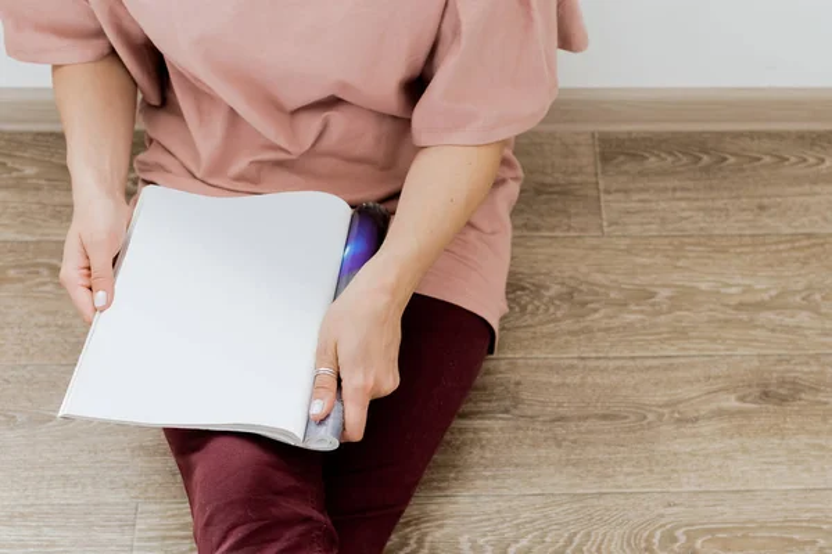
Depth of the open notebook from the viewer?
1.34 meters
